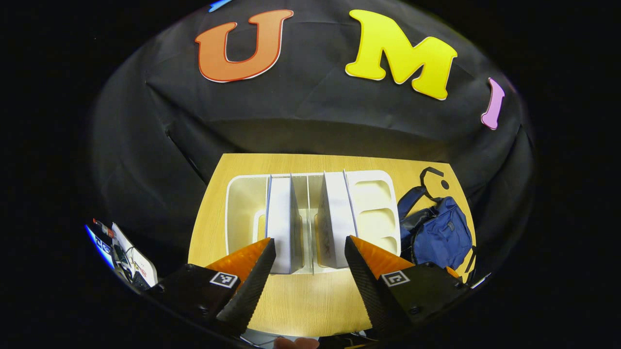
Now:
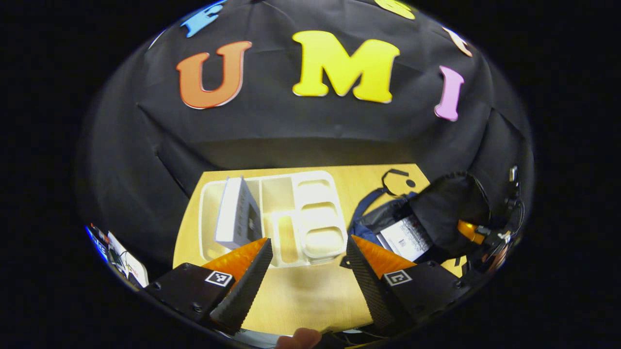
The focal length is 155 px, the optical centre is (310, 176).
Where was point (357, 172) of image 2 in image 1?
[397, 167]
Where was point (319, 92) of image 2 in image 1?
[376, 76]
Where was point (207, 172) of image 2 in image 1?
[228, 154]
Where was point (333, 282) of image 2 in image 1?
hidden
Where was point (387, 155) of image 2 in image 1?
[428, 153]
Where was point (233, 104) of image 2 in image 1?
[267, 78]
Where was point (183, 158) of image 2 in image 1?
[199, 139]
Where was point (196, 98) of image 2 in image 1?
[218, 70]
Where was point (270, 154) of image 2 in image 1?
[307, 139]
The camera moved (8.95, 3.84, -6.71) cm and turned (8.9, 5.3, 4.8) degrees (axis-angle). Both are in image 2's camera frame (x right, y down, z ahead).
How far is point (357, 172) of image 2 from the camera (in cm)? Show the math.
Match in image 1: (397, 167)
Lens distortion: too large to triangulate
Depth by eye ≈ 64.6 cm
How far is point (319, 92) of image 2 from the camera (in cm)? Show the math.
Match in image 1: (376, 76)
Lens distortion: too large to triangulate
Depth by eye ≈ 41.5 cm
